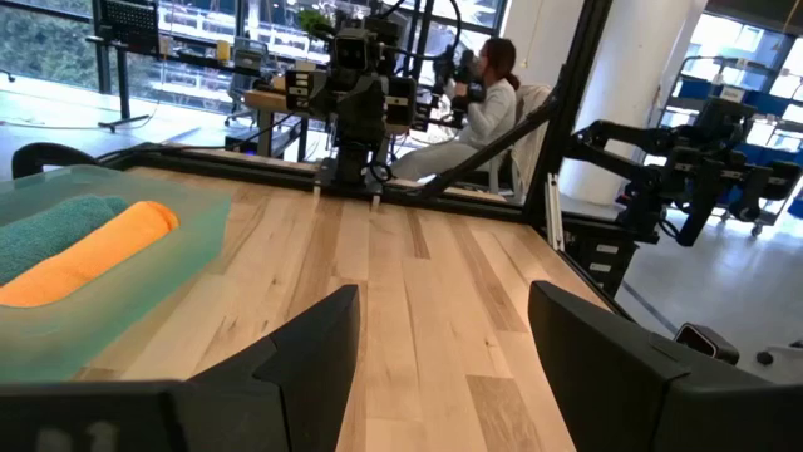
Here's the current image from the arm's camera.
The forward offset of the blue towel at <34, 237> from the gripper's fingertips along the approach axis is 25 cm.
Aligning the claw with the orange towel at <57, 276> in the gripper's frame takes 27 cm to the left and 8 cm down.
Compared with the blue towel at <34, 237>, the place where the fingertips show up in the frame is lower.
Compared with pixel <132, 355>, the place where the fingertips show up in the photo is higher.
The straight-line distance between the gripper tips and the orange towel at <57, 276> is 33 cm.
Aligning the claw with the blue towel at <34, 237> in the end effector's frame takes 35 cm to the left and 8 cm down.
